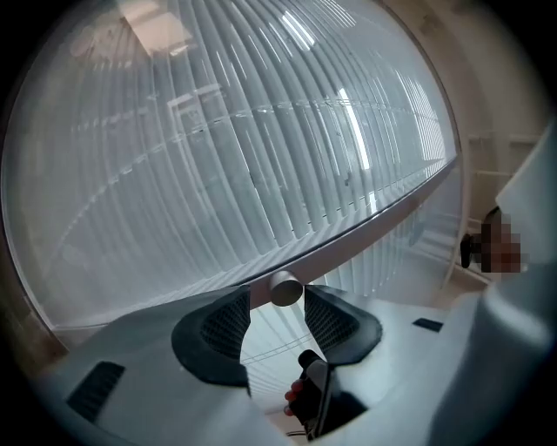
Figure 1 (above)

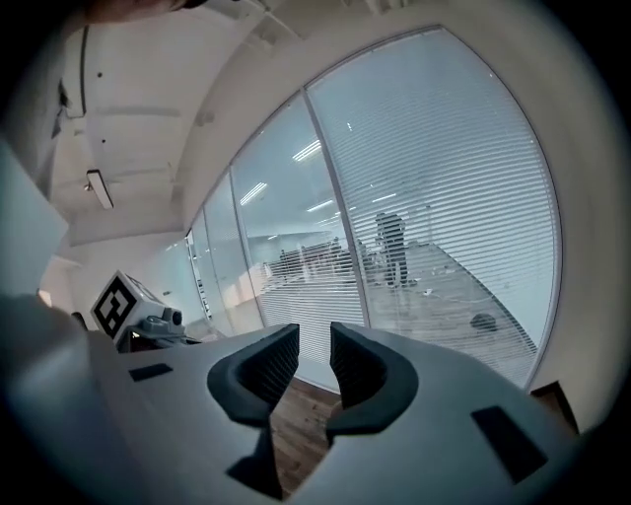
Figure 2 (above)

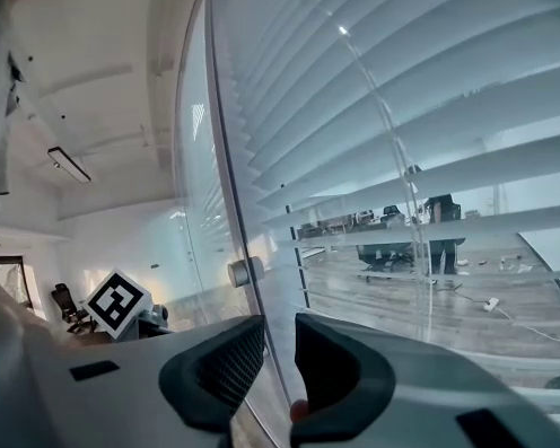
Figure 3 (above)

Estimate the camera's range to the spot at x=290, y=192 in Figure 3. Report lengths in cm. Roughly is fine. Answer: Close to 17cm.
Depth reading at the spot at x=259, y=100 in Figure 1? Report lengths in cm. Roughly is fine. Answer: Close to 13cm.
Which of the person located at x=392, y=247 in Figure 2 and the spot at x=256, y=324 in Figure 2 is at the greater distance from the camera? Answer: Probably the spot at x=256, y=324 in Figure 2.
